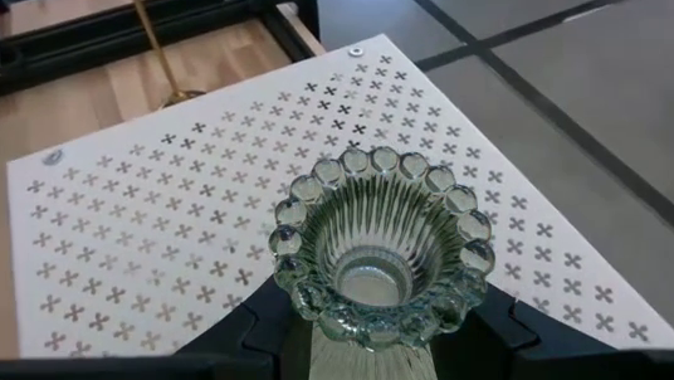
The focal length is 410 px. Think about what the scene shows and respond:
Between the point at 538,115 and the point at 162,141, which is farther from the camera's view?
the point at 538,115

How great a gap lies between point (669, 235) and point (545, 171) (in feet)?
1.31

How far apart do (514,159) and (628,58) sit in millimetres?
816

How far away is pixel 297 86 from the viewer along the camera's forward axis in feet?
0.74

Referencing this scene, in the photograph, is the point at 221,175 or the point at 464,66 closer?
the point at 221,175

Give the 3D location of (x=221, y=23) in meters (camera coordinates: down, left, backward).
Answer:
(-0.199, 0.138, -0.493)

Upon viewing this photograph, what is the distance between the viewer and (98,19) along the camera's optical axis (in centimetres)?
48.1

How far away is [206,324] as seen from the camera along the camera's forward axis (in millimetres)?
150

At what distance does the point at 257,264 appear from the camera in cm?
16.4

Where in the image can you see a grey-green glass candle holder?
[372, 262]

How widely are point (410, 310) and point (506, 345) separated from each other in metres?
0.02

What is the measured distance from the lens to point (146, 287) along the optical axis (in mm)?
159

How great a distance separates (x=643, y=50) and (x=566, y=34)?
314mm

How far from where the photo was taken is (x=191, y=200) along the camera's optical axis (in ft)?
0.60

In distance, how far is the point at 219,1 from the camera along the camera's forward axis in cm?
50.8

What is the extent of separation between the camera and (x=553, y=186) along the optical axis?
4.461 ft

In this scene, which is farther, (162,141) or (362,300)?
(162,141)

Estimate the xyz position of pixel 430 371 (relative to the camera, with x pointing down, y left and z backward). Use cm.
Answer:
(4.9, -2.5, -10.8)
